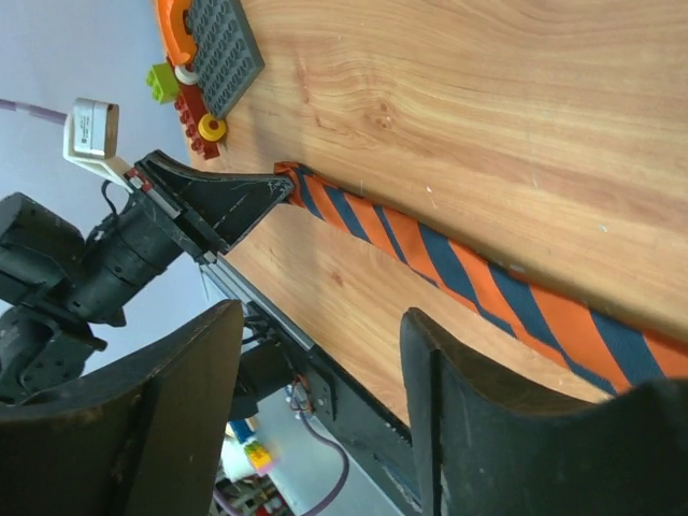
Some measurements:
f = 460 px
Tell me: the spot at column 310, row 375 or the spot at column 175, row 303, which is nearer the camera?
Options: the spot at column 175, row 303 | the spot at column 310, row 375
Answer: the spot at column 310, row 375
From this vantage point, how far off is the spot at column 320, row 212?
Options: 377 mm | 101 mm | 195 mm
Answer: 377 mm
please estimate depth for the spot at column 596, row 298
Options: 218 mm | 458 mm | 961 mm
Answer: 218 mm
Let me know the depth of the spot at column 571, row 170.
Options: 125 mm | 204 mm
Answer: 204 mm
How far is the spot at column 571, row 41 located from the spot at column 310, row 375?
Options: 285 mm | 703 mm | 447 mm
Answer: 447 mm
